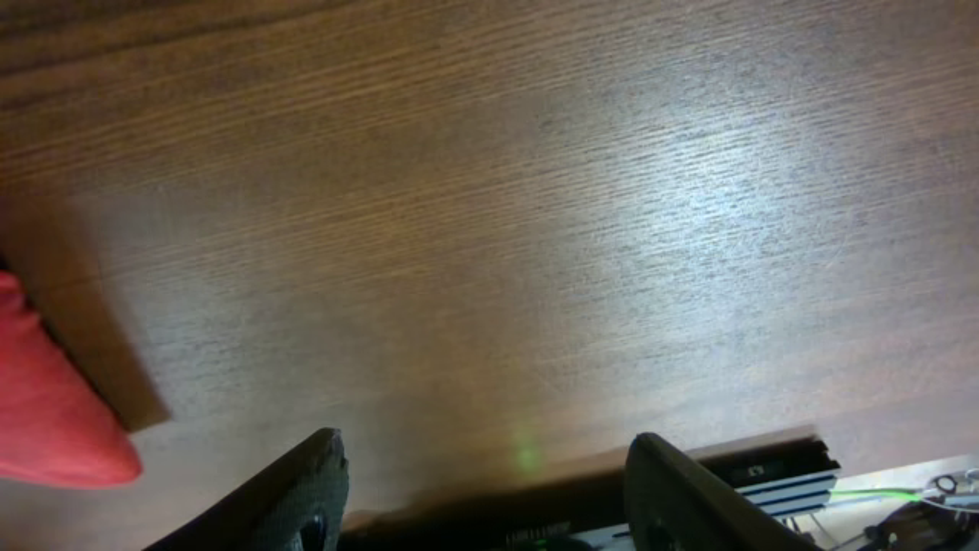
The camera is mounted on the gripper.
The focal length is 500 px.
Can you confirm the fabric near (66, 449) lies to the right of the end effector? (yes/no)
No
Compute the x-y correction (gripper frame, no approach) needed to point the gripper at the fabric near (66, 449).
It's 0.194 metres left and 0.097 metres down.
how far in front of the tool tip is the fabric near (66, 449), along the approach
About 0.100 metres, forward only.
